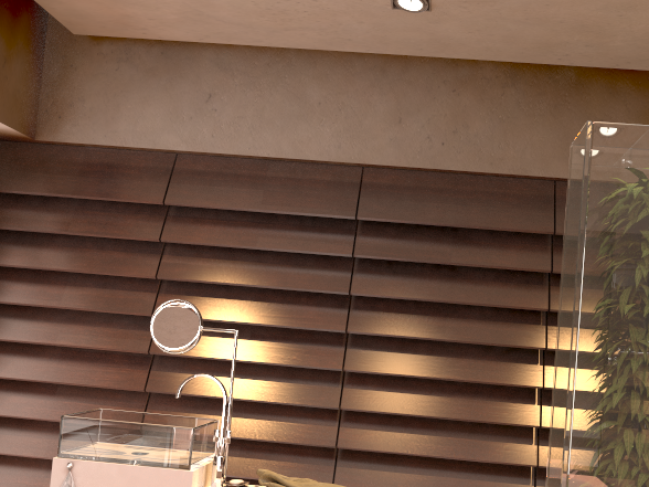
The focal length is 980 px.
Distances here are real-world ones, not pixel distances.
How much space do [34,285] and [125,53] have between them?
1.29 m

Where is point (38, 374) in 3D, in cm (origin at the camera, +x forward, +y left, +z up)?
(500, 145, -67)

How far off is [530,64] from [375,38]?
2.95 ft

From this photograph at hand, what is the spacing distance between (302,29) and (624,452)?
255 cm

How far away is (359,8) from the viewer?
4.16 metres

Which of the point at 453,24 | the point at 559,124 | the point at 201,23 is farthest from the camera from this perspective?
the point at 559,124

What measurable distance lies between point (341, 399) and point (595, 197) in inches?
94.2

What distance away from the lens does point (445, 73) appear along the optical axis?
499 cm

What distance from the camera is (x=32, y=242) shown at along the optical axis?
16.8ft

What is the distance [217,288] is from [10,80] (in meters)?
1.43

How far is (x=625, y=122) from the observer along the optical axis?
486 centimetres

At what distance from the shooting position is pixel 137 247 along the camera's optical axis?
5.08 meters

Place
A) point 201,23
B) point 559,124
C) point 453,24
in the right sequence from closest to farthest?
point 453,24 < point 201,23 < point 559,124

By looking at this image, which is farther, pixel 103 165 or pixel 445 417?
pixel 103 165

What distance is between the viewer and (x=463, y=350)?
15.9ft

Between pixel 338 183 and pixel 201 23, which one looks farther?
pixel 338 183

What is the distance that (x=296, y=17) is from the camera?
4.35 metres

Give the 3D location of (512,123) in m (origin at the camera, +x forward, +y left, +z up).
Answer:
(4.92, -0.95, 0.61)

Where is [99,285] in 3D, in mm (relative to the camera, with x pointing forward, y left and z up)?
(5070, 1150, -216)

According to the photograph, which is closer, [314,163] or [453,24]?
[453,24]

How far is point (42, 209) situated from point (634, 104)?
10.0ft

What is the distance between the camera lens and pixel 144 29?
15.6 ft

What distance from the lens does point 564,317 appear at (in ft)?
9.79
